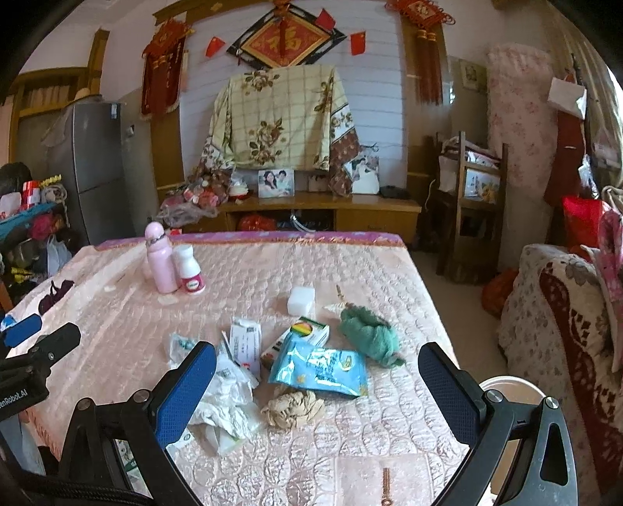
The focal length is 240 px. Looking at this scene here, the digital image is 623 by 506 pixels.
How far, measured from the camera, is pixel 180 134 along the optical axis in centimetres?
150.2

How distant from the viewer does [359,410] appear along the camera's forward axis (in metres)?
0.260

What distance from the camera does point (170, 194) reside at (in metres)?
1.518

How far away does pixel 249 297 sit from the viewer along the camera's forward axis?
480mm

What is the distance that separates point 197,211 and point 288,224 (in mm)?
631

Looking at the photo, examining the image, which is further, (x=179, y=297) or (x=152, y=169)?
(x=152, y=169)

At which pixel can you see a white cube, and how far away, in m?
(300, 301), 0.421 m

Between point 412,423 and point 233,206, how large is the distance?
60.42 inches

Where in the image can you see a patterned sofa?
(564,331)

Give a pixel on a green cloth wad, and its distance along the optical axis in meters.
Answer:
(368, 336), 0.321 meters

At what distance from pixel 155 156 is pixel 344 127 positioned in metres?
1.624

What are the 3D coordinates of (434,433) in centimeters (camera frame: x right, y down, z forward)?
(14.5, 18.8, 21.5)

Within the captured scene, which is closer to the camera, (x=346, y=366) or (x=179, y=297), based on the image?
(x=346, y=366)

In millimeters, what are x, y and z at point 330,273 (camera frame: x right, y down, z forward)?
(41, -6, 564)

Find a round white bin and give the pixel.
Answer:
(510, 389)

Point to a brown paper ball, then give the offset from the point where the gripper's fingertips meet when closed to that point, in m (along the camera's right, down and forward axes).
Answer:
[292, 407], offset (-0.023, 0.103, 0.098)

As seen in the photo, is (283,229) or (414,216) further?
(283,229)

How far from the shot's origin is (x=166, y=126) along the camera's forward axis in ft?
4.787

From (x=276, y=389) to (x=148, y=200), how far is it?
2331 mm

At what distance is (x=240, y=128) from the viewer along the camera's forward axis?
139.8cm

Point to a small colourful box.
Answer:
(307, 331)

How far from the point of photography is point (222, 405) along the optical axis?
0.224 meters

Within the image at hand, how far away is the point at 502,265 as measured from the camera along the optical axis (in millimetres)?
1191
